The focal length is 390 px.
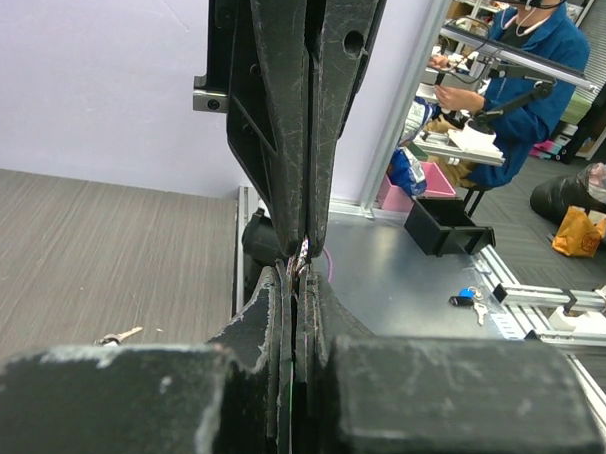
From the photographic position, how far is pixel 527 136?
139.1 cm

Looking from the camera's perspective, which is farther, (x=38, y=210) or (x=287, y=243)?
(x=38, y=210)

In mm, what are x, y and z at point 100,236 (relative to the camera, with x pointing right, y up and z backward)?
(-341, -16, -658)

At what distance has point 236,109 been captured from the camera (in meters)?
0.18

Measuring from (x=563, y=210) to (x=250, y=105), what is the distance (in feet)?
11.08

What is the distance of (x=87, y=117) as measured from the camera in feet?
2.43

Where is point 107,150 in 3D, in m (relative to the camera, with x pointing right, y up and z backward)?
(-0.391, 0.153, -0.782)

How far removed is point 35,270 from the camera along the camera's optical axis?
0.57m

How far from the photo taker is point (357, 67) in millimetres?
148

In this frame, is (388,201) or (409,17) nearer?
(409,17)

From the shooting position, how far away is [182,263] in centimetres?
65.1

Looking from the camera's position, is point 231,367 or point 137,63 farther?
point 137,63

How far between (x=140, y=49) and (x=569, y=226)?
296.6 cm

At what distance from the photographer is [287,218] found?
14.5cm

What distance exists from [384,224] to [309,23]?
77.1cm

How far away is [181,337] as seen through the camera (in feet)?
1.75

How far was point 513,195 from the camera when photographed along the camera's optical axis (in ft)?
10.97

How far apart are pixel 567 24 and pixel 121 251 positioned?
140.3 centimetres

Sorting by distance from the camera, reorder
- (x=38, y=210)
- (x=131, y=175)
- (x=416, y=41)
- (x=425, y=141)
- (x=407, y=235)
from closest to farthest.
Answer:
(x=38, y=210) → (x=416, y=41) → (x=131, y=175) → (x=407, y=235) → (x=425, y=141)

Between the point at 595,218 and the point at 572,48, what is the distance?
1.99 meters

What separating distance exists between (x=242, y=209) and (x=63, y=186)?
343 mm

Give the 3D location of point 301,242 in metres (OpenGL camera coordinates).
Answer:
(-0.001, -0.006, -0.146)

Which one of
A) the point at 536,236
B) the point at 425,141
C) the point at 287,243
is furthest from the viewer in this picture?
the point at 536,236
